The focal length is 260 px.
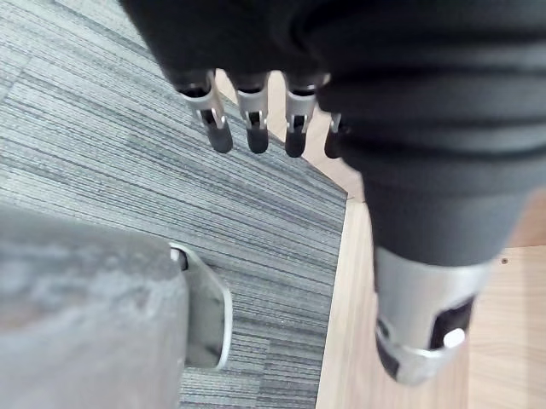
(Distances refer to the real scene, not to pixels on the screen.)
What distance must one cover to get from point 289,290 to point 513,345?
455 millimetres

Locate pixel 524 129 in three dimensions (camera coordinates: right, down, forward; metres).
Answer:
(0.040, -0.014, 0.042)

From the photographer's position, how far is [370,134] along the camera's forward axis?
0.05m

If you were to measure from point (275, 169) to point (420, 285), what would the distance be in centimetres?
46.5

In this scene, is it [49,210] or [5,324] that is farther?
[49,210]

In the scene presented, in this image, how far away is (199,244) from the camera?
41.4 cm

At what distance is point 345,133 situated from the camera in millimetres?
59

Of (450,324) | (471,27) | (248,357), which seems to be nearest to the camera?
(471,27)

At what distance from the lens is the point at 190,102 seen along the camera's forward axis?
4.44 inches

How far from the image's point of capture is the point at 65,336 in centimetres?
8.4

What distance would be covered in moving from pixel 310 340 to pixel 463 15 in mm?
513

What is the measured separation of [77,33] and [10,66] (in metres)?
0.11

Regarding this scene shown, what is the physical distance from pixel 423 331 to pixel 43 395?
10.9 centimetres

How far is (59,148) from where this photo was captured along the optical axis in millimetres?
353

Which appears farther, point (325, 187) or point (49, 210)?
point (325, 187)

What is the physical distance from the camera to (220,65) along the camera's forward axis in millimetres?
69

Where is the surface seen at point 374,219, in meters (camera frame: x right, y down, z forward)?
(0.023, 0.002, 0.063)

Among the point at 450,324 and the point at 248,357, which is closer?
the point at 450,324

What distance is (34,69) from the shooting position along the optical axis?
35.6cm

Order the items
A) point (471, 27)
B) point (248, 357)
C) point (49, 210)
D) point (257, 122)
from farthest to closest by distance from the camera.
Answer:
point (248, 357), point (49, 210), point (257, 122), point (471, 27)

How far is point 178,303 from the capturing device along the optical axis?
0.08 m

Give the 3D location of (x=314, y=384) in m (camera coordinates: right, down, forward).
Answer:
(0.062, 0.311, 0.462)
